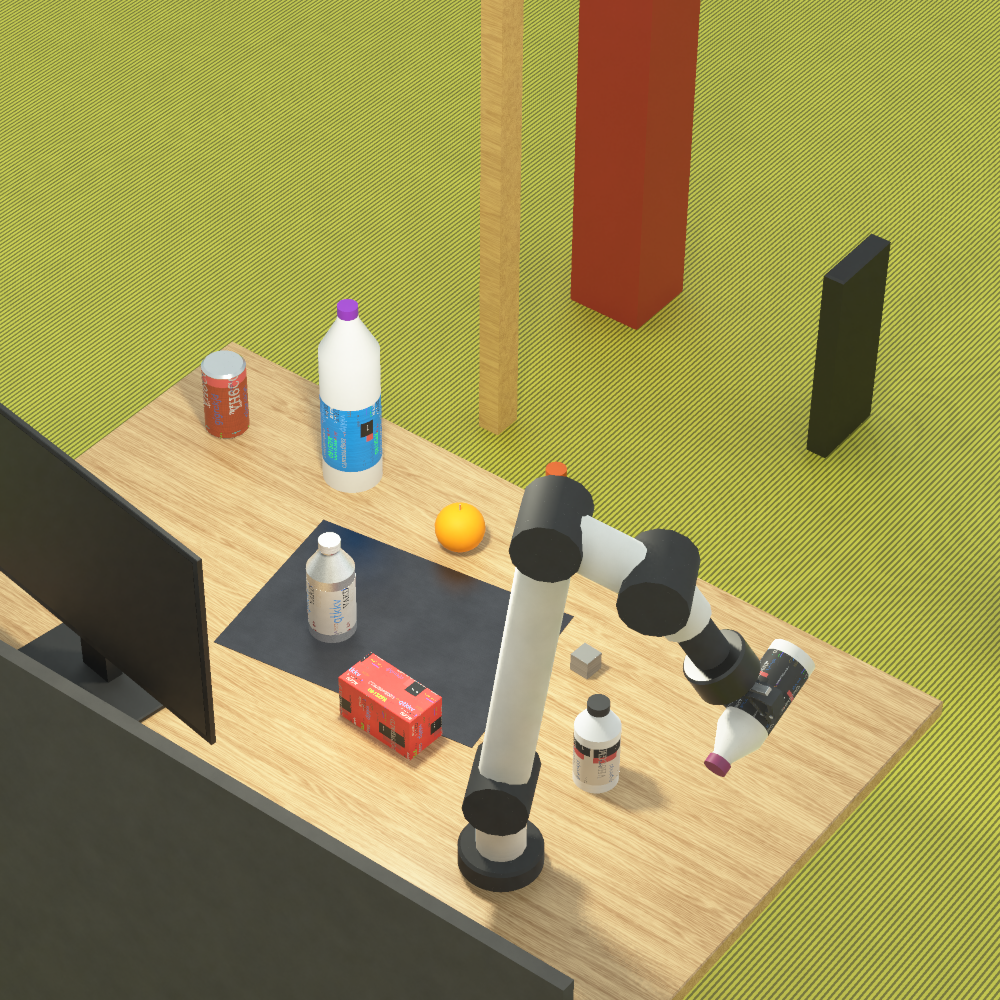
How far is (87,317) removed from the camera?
599.9cm

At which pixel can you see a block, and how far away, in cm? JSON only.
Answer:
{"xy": [585, 661], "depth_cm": 406.8}

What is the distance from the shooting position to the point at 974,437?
5745 millimetres

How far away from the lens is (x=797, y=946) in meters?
4.801

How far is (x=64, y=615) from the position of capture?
4.036m

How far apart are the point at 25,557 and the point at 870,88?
3.132m

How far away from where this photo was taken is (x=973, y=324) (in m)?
6.006

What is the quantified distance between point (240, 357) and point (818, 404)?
5.121 ft

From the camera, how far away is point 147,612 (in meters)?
3.839

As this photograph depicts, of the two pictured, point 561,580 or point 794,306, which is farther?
point 794,306

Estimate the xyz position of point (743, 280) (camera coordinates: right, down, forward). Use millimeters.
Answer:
(496, -447, 6108)

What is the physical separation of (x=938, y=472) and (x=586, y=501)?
2340 millimetres

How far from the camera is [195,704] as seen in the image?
386.1cm

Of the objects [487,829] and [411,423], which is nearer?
[487,829]

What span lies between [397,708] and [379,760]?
3.18 inches

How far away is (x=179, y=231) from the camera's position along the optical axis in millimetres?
6216

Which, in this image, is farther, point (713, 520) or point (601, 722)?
point (713, 520)

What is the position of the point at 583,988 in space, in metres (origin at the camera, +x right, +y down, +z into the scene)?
(0.103, 0.600, 3.685)
